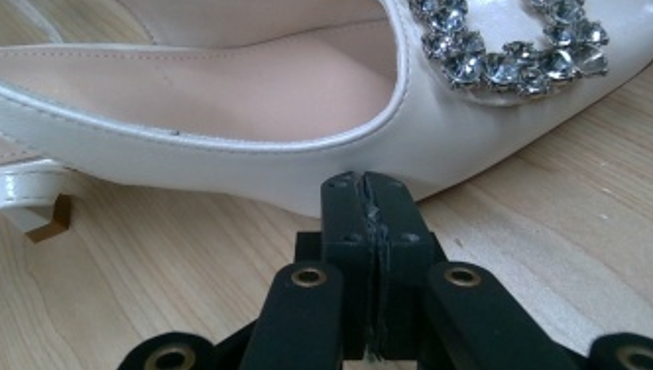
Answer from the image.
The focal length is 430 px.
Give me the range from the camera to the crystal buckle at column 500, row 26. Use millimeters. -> 105
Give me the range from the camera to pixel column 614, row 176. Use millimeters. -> 116
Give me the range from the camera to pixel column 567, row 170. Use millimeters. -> 120
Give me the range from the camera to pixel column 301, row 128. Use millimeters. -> 139
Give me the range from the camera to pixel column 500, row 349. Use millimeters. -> 54
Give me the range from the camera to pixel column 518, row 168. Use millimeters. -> 124
